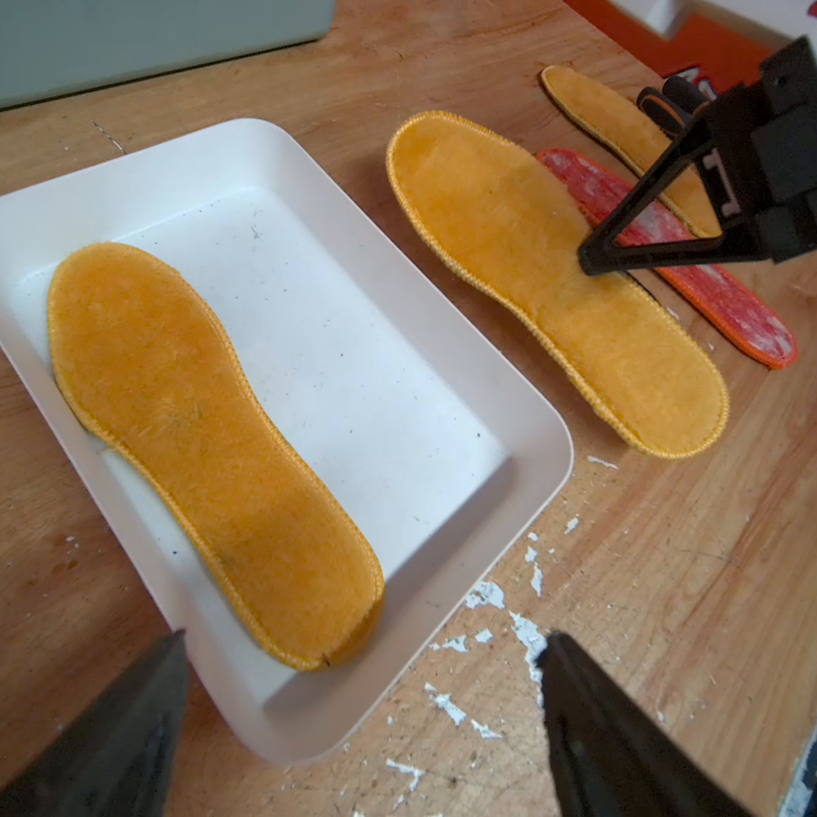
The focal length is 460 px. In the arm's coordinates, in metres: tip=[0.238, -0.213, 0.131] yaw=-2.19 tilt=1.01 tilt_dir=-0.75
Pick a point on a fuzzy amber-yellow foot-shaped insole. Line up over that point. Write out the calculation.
Fuzzy amber-yellow foot-shaped insole: at (153, 384)
Where the gripper would land: (305, 666)
Gap right in the image ≈ -0.080 m
Gap up in the image ≈ 0.114 m
Image right, in the arm's axes = (cos(yaw), sin(yaw)) = (cos(-2.19), sin(-2.19)) = (-0.580, -0.814)
Image up, in the arm's axes = (-sin(yaw), cos(yaw)) = (0.814, -0.580)
Move = gap right · image right + gap up · image up = -0.080 · (-0.580, -0.814) + 0.114 · (0.814, -0.580) = (0.139, -0.001) m
New position = tip + move = (0.238, -0.213) + (0.139, -0.001) = (0.377, -0.214) m
Distance to move = √(0.139² + (-0.001)²) = 0.139 m
Lined up before moving (within 0.02 m)? 0.139 ≥ 0.02, so no
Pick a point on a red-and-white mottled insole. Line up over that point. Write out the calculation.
Red-and-white mottled insole: at (715, 293)
Where the gripper would land: (305, 666)
Gap right in the image ≈ 0.297 m
Gap up in the image ≈ 0.229 m
Image right, in the arm's axes = (cos(yaw), sin(yaw)) = (cos(-2.19), sin(-2.19)) = (-0.580, -0.814)
Image up, in the arm's axes = (-sin(yaw), cos(yaw)) = (0.814, -0.580)
Move = gap right · image right + gap up · image up = 0.297 · (-0.580, -0.814) + 0.229 · (0.814, -0.580) = (0.014, -0.375) m
New position = tip + move = (0.238, -0.213) + (0.014, -0.375) = (0.252, -0.588) m
Distance to move = √(0.014² + (-0.375)²) = 0.375 m
Lined up before moving (within 0.02 m)? 0.375 ≥ 0.02, so no
